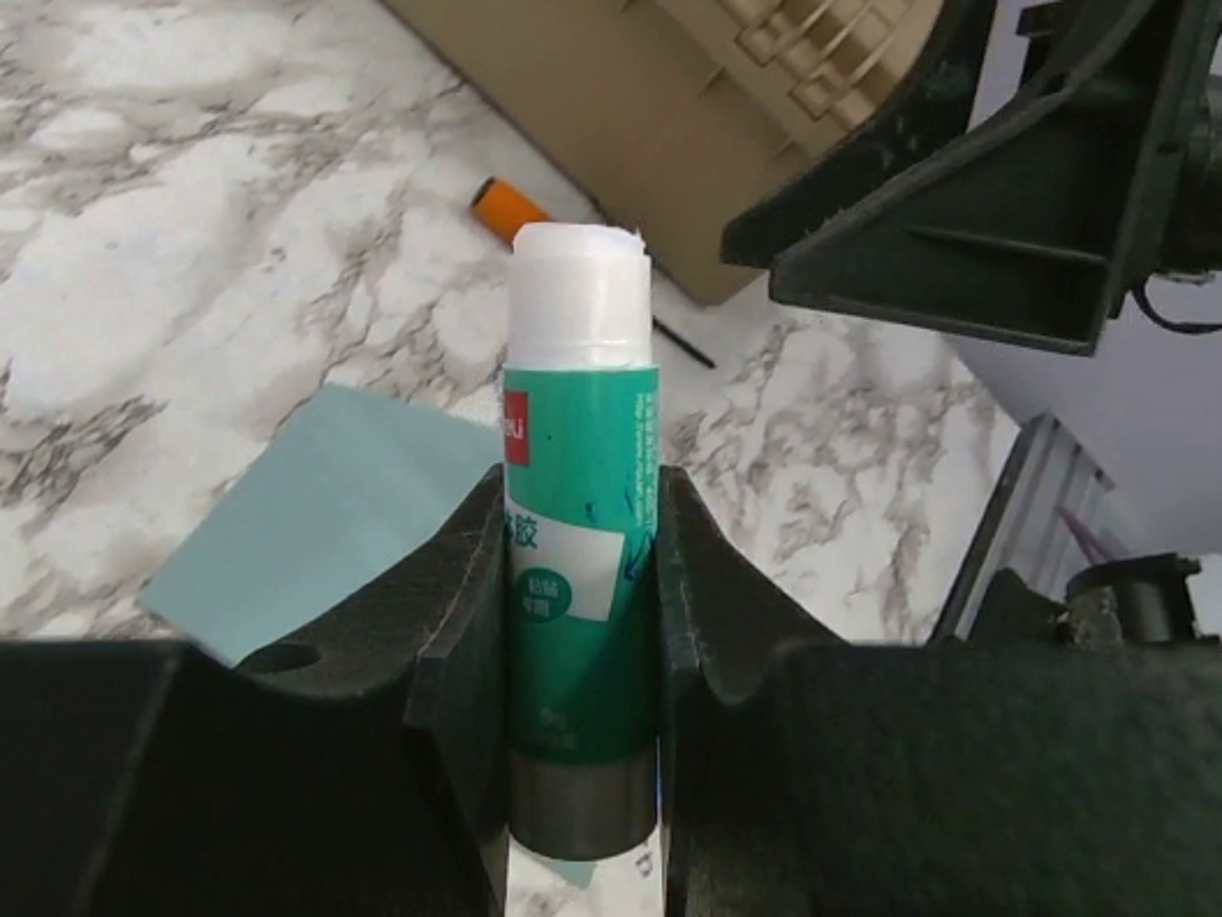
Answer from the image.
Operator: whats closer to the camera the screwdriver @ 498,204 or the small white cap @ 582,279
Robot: The small white cap.
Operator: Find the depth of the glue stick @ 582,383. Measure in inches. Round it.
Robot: Approximately 4 inches.
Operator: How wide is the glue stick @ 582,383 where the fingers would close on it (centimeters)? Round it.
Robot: Approximately 2 centimeters.
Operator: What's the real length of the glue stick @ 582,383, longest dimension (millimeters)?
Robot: Approximately 77 millimeters.
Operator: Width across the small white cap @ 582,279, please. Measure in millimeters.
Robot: Approximately 17 millimeters.
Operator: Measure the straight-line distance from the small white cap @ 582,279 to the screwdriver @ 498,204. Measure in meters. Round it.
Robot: Approximately 0.44 meters.
